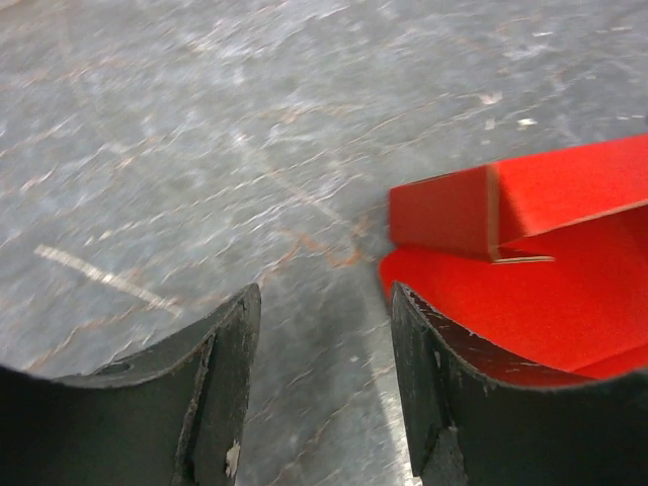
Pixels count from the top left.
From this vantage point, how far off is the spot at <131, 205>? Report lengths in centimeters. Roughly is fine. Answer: Roughly 18 centimeters from the viewpoint.
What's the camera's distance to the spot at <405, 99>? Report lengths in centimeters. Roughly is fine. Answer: I'd estimate 22 centimeters.
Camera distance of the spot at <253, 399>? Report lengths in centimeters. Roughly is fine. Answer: Estimated at 16 centimeters.
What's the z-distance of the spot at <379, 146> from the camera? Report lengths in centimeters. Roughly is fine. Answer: Approximately 21 centimeters.
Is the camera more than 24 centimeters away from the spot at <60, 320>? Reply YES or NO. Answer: NO
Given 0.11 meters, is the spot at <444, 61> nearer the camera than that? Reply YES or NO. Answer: NO
